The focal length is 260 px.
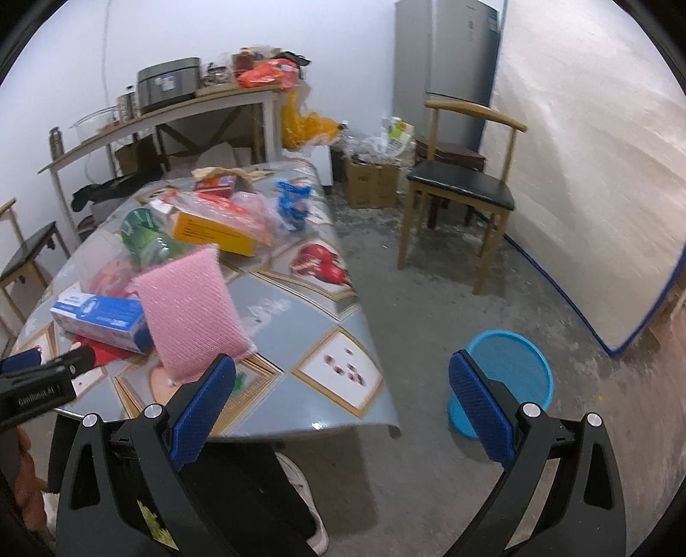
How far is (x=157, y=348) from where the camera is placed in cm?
19.3

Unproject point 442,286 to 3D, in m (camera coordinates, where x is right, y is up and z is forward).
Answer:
(0.420, -0.014, 1.019)

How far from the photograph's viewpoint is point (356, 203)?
1555mm

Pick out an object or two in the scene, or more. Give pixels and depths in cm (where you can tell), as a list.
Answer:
- wooden chair (463, 197): 78.2 cm
- pink sponge (191, 302): 21.1 cm
- mattress (600, 172)
- blue trash basket (502, 377)
- blue wrapper (294, 204): 35.5 cm

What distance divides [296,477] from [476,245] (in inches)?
52.47

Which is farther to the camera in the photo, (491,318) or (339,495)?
(491,318)

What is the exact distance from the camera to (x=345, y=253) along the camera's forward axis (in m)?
1.185

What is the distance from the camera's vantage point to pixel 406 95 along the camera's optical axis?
5.118ft

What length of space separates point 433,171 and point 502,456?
1.026m

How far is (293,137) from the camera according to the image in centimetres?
154.9

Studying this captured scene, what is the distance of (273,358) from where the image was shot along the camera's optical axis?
0.713ft

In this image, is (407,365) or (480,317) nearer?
(407,365)

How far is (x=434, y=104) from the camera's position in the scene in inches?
34.15

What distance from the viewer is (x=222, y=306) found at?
223 millimetres

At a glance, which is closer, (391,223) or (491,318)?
(491,318)

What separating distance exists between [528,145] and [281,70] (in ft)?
4.254

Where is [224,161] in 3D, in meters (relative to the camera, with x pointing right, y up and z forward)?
(-0.649, 0.686, 1.273)

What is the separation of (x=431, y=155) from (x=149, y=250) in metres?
1.153
